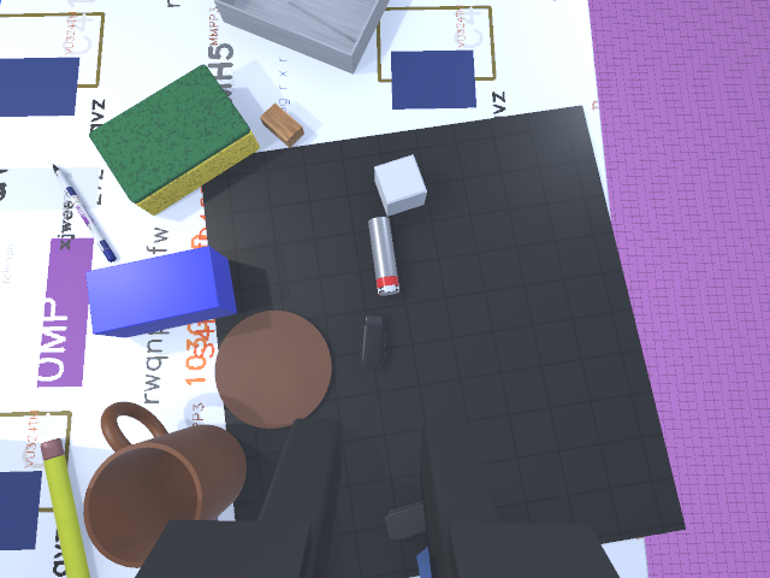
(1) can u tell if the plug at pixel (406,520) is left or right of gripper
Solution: The answer is right.
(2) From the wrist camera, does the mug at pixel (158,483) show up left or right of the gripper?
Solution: Should be left.
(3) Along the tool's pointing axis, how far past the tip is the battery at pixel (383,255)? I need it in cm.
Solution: About 29.1 centimeters.
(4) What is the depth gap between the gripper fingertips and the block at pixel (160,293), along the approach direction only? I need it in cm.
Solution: 25.0 centimeters along the approach axis.
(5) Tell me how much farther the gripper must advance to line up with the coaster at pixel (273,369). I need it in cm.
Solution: It's 26.7 centimeters.
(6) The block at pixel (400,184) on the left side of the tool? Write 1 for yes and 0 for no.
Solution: 0
